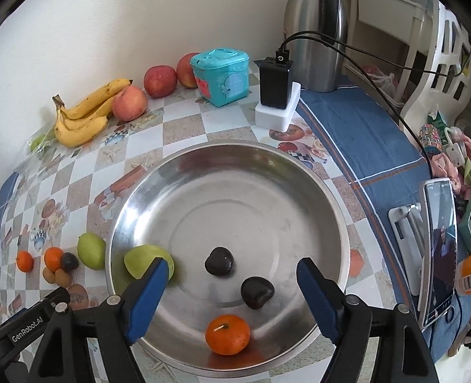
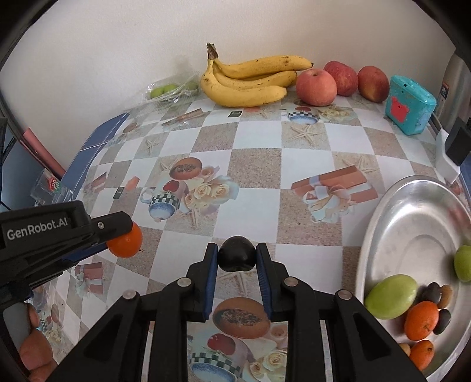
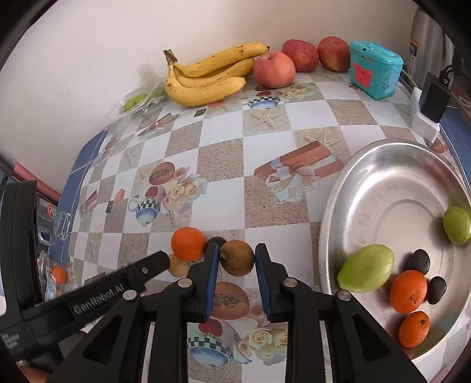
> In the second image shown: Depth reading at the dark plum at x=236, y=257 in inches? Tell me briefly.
Approximately 4.2 inches.
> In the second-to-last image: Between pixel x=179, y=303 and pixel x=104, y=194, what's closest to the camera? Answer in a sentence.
Pixel x=179, y=303 is the nearer one.
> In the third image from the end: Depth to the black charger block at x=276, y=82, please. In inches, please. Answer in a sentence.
The depth is 8.5 inches.
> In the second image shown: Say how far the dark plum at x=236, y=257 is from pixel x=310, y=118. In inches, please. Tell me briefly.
Roughly 9.3 inches in a straight line.
